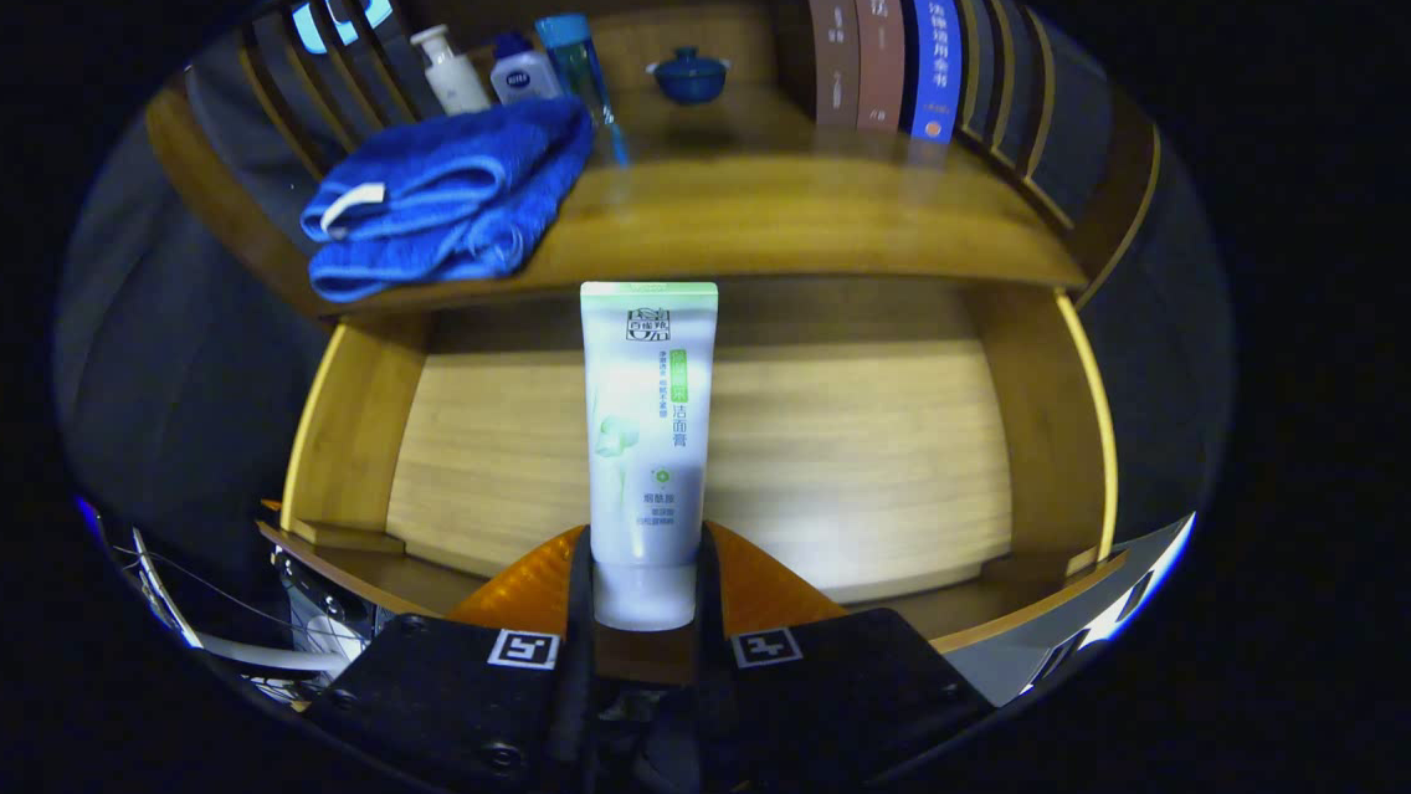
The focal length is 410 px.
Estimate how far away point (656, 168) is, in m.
0.234
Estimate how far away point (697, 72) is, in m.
0.241
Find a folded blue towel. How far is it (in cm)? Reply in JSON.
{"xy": [447, 204], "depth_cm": 18.3}
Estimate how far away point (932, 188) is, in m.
0.188
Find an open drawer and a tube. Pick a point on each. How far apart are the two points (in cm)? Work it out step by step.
Open drawer: pixel (876, 452), depth: about 23.1 cm
Tube: pixel (648, 428), depth: about 11.4 cm
Difference in the image plane: about 15.4 cm
Depth difference = 23.1 - 11.4 = 11.7 cm
Straight-line distance = sqrt(difference in the image plane^2 + depth difference^2) = sqrt(15.4^2 + 11.7^2) = 19.3 cm
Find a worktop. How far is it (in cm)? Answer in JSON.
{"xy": [789, 216], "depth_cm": 18.9}
